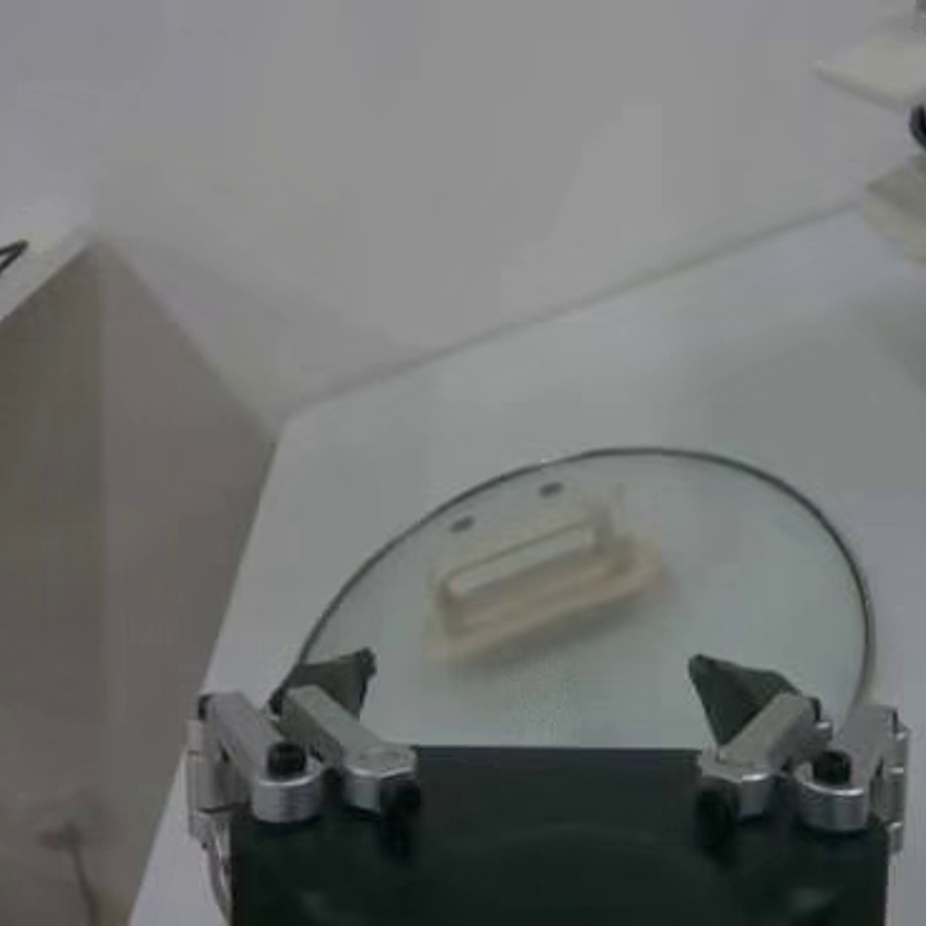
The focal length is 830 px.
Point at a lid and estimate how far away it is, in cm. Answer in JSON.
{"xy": [620, 559], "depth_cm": 37.1}
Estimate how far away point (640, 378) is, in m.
0.56
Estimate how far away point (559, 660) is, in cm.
38.1
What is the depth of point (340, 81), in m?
0.59
